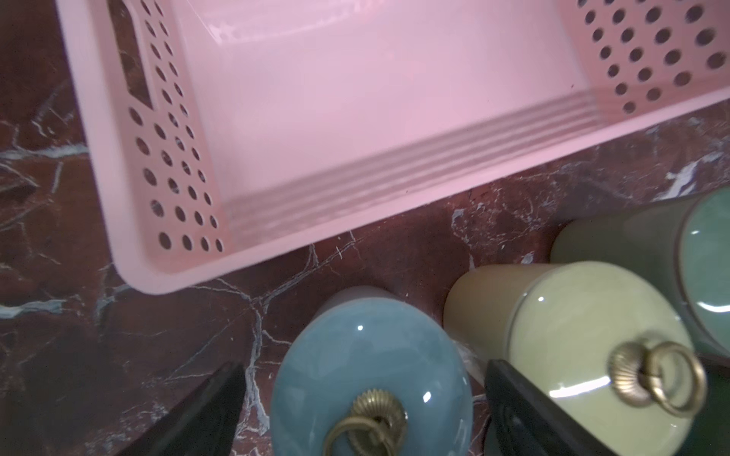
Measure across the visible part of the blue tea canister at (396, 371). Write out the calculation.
Actual size ≈ 6.3 cm
Edges: (278, 371), (466, 371)
Size in pixels = 466 - 278 = 188 px
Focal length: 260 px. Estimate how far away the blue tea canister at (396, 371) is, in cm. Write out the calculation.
Distance = focal length × actual size / size in pixels = 260 × 6.3 / 188 = 8.7 cm
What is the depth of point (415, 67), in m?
0.210
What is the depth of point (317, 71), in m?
0.203
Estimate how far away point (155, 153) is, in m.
0.129
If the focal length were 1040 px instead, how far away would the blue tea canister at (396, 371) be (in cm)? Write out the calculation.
Distance = focal length × actual size / size in pixels = 1040 × 6.3 / 188 = 34.9 cm
